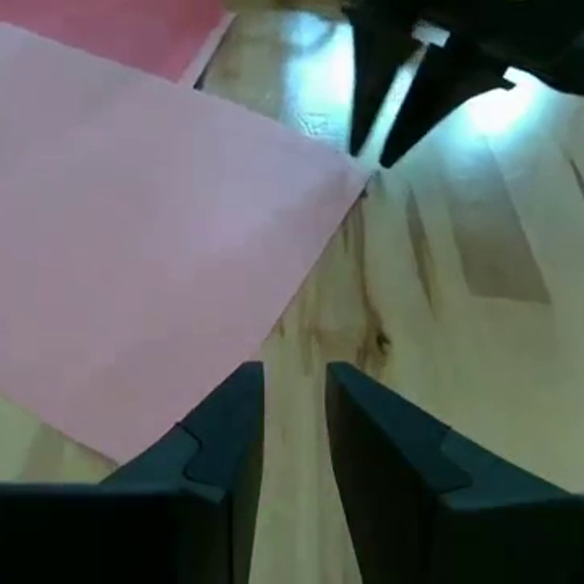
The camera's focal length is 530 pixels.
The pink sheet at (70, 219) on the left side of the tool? yes
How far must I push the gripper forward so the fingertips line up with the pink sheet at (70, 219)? ~7.0 inches
